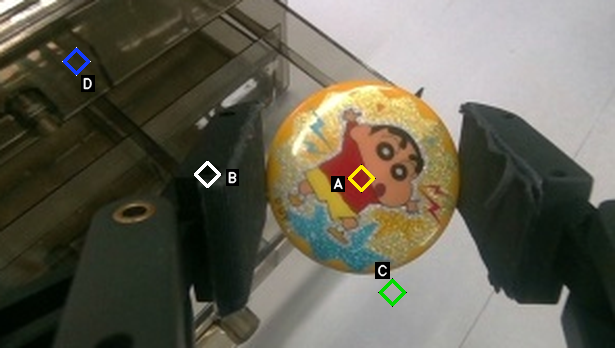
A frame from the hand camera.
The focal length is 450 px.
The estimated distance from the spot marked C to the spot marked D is 142 millimetres.
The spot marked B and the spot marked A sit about 31 millimetres from each other.
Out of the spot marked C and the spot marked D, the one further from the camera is the spot marked C.
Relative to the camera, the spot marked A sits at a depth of 91 millimetres.
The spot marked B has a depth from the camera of 78 millimetres.
